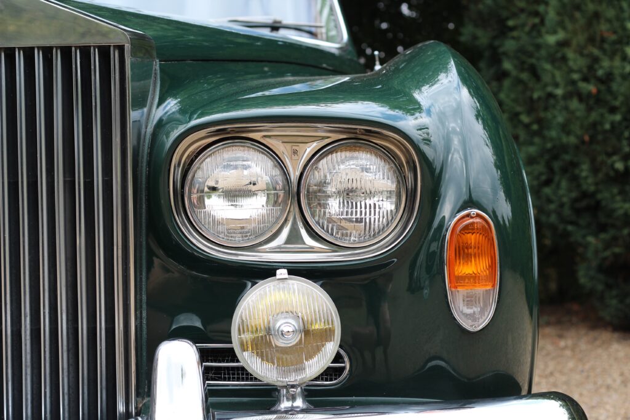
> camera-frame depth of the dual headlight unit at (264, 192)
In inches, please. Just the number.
51.4
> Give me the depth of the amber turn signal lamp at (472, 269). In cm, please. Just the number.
130.7
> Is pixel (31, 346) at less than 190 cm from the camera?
yes
